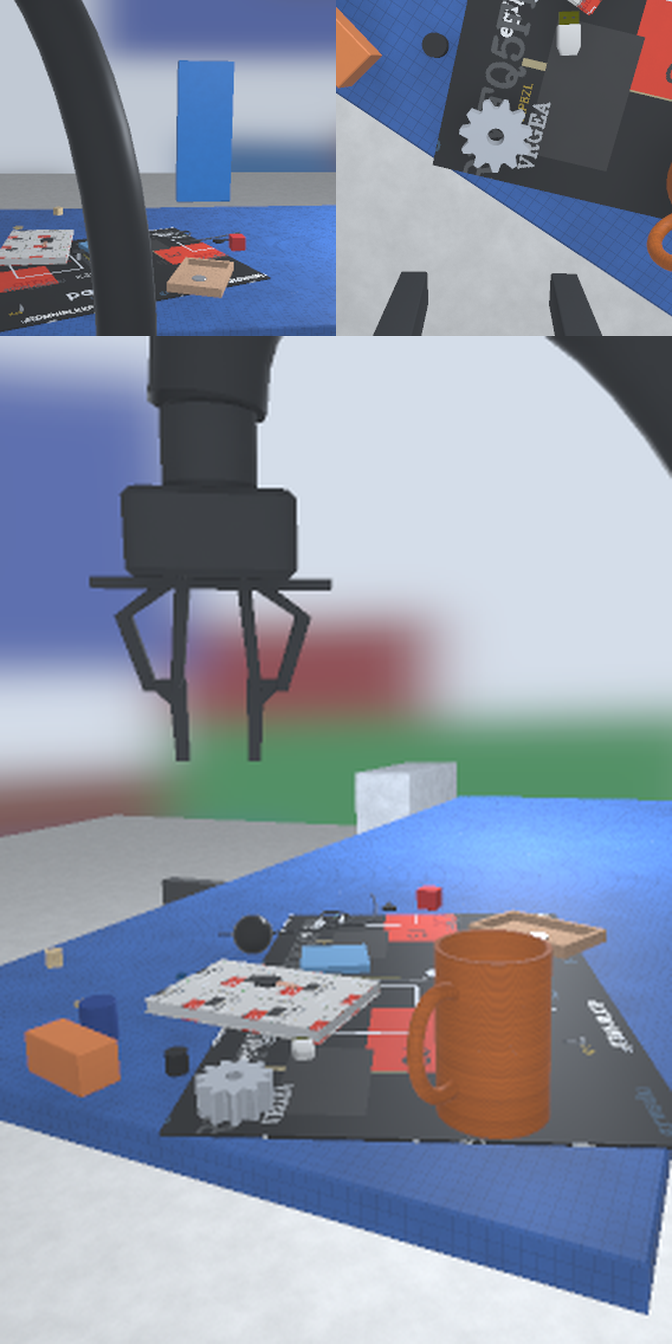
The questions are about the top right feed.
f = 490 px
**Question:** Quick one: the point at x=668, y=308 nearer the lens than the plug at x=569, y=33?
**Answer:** no

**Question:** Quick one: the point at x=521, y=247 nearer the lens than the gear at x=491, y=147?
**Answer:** no

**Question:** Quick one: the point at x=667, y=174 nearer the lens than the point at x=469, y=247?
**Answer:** yes

